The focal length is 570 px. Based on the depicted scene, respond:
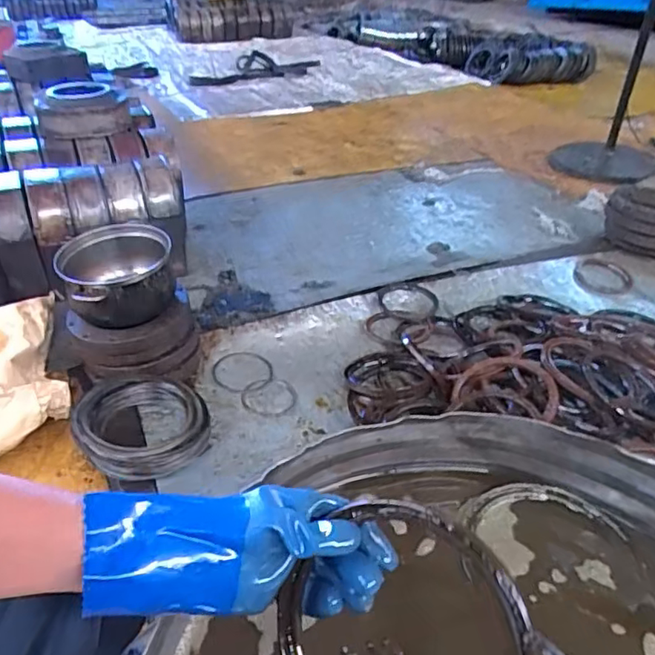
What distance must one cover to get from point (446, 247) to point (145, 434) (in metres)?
1.058

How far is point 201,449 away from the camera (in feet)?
3.175

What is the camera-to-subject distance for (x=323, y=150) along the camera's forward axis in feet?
7.817

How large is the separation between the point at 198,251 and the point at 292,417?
73.0 cm

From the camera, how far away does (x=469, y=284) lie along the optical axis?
1.477 metres

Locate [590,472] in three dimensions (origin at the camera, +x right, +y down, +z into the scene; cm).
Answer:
(27.5, 15.4, 62.3)

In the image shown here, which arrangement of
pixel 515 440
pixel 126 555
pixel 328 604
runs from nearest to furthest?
pixel 126 555, pixel 328 604, pixel 515 440

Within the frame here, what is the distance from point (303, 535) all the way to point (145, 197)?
115.7 cm

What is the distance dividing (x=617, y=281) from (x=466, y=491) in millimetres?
1147

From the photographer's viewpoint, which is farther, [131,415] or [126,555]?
[131,415]

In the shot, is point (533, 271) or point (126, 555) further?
point (533, 271)

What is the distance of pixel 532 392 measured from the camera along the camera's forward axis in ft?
3.423

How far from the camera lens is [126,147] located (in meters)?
1.657

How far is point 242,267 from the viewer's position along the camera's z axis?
1.529 metres

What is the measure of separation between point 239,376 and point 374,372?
0.276m

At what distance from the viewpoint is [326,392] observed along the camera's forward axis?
1.144 meters

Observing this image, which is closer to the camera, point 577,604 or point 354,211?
point 577,604

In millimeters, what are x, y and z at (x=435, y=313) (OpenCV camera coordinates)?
(246, -32, 1351)

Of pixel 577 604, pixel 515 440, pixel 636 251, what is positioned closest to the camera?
pixel 577 604

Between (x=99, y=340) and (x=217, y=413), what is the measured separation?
0.256 metres

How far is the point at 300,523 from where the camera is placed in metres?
0.408

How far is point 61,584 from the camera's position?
14.64 inches

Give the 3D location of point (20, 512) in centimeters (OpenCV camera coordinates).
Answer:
(-20.0, 12.0, 35.8)
